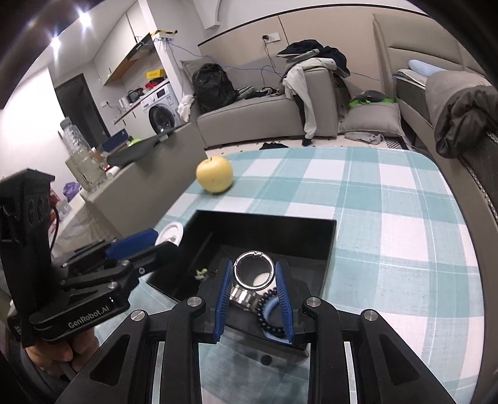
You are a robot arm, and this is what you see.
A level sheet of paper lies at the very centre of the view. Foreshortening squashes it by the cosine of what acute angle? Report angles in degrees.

around 54°

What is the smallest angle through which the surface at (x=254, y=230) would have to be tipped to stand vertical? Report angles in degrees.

around 1°

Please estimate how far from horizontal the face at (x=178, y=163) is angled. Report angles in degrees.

around 86°

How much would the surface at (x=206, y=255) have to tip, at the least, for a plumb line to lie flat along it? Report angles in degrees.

around 4°

